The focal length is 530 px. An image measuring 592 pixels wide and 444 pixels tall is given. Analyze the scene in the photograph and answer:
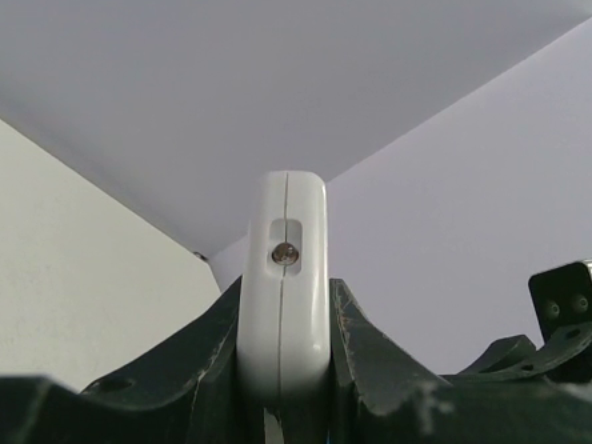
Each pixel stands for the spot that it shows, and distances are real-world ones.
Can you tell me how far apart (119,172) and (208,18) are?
0.29 m

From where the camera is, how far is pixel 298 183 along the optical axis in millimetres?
113

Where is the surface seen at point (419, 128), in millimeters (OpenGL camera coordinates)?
(250, 188, -1053)

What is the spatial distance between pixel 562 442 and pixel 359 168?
1050 mm

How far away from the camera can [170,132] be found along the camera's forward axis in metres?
0.81

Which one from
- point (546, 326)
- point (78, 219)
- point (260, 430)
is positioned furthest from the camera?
point (78, 219)

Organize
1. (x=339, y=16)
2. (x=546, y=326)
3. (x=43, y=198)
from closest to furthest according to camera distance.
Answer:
(x=546, y=326)
(x=43, y=198)
(x=339, y=16)

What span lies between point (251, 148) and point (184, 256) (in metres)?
0.23

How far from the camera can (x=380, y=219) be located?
100.4 centimetres

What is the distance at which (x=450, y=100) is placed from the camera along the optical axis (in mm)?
1036

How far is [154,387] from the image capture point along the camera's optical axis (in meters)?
0.07

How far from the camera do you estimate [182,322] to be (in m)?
0.78

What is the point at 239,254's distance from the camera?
1.09m

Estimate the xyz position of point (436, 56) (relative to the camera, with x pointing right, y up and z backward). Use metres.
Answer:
(0.249, 0.292, -0.919)

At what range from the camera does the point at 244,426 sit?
0.10 m

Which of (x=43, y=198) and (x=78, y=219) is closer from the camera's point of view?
(x=43, y=198)

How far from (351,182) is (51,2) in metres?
0.63

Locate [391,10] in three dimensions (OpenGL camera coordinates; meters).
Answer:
(0.147, 0.325, -0.800)

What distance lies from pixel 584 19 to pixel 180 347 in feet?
3.84

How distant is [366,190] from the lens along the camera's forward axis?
1.04 meters

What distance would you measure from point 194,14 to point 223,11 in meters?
0.04

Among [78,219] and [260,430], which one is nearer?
[260,430]

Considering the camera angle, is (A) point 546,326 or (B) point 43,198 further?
(B) point 43,198
